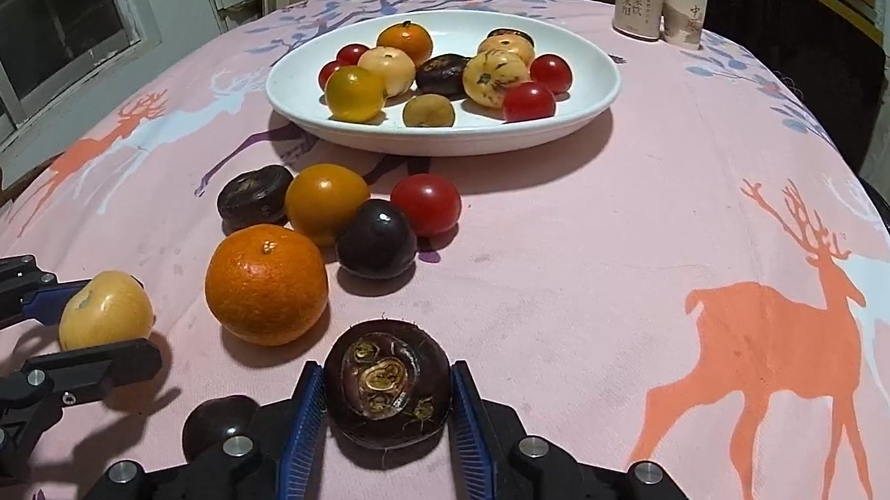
Do you know how wide the dark brown chestnut-like fruit located at (386, 372) is? Answer in inches. Format: JSON
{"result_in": 1.4}
Which has the lower depth value, the dark brown chestnut-like fruit located at (386, 372) or the red tomato located at (429, 201)? Format: JSON
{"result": "dark brown chestnut-like fruit"}
